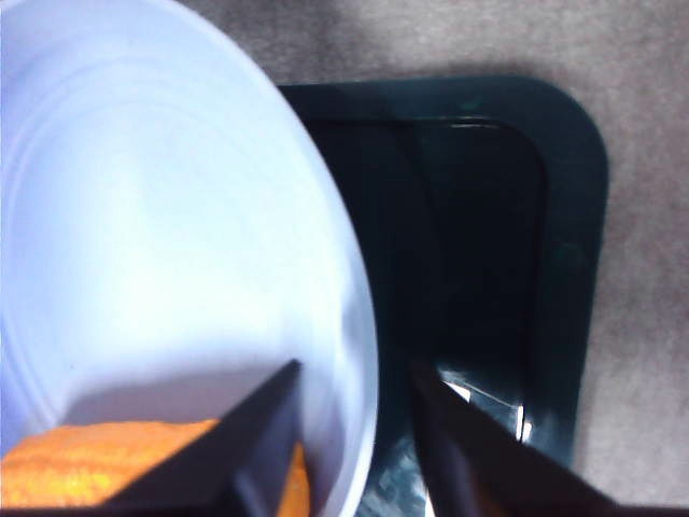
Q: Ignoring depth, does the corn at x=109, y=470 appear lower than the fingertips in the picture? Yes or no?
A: yes
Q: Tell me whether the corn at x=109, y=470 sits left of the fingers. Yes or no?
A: yes
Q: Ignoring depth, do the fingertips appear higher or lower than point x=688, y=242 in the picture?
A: lower
